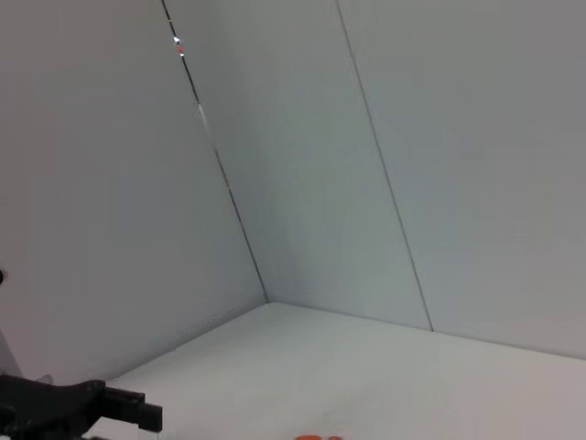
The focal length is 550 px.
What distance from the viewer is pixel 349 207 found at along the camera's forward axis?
0.702 meters

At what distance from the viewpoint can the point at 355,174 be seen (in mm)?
666

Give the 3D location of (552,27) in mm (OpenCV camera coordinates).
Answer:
(187, -142, 413)

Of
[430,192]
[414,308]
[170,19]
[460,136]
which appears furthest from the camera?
[170,19]

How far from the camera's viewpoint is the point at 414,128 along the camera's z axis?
56.1 cm

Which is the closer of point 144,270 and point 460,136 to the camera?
point 460,136

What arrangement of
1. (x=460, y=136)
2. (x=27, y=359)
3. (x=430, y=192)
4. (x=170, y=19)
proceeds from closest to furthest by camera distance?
(x=460, y=136), (x=430, y=192), (x=27, y=359), (x=170, y=19)

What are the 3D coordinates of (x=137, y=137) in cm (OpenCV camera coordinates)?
(-25.5, -13.2, 88.3)

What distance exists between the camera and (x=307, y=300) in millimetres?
884

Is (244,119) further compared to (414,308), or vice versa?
(244,119)

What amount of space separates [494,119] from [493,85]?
2.9 centimetres

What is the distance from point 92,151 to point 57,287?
20.8cm

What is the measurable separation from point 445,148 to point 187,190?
0.508 meters

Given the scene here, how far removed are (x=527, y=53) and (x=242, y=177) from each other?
1.787ft

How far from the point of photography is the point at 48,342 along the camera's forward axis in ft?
2.676

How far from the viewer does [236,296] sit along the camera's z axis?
3.184 feet

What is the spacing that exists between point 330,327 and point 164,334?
0.964 ft

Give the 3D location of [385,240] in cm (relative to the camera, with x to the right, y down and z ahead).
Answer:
(10.5, 2.3, 66.6)

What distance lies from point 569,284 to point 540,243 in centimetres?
4.2

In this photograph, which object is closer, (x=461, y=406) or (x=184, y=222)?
(x=461, y=406)

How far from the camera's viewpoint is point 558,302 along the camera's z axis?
0.501m

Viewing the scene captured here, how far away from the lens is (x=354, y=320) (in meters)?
0.778

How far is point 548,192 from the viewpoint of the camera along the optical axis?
46.8 cm
